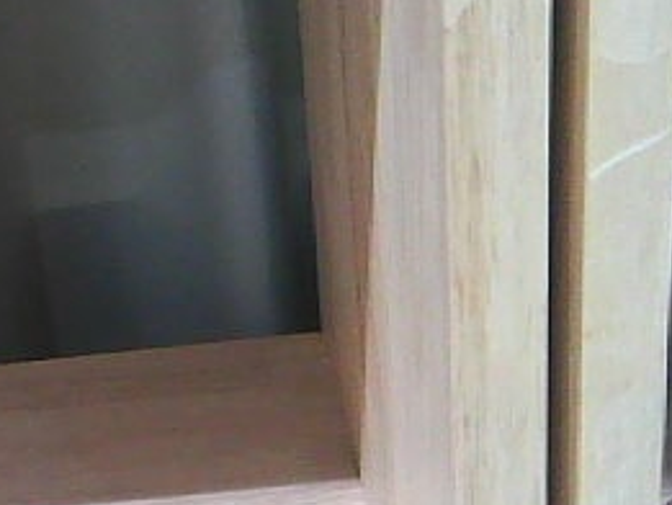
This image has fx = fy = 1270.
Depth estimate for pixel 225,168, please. About 62.5 cm
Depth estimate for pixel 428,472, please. About 29.2 cm
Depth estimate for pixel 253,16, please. About 60.2 cm
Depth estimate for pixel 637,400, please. About 25.7 cm
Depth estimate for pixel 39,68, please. About 60.2 cm
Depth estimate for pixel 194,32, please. About 60.4 cm
